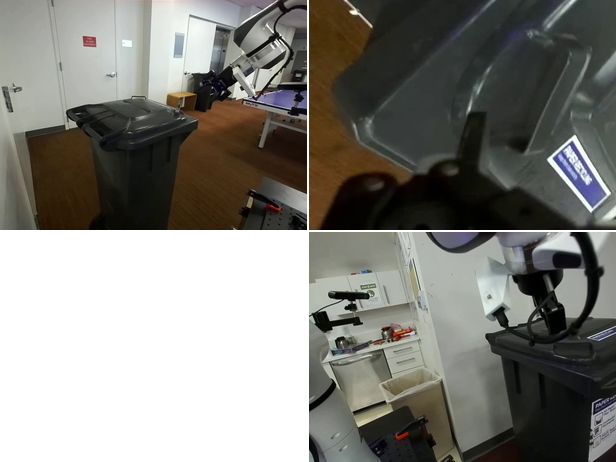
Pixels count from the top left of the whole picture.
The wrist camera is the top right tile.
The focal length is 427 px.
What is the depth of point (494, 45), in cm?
30.3
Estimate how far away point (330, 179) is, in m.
1.55
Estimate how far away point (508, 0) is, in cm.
30.4
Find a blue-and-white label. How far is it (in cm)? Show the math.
Position in the image: (578, 173)
Edges: (568, 185), (593, 165)
Size in the image = √((593 − 568)² + (185 − 165)²) = 32 px
True size ≈ 3.4 cm
Depth = focal length × true size ÷ size in the image = 427 × 3.4 ÷ 32 = 45.4 cm
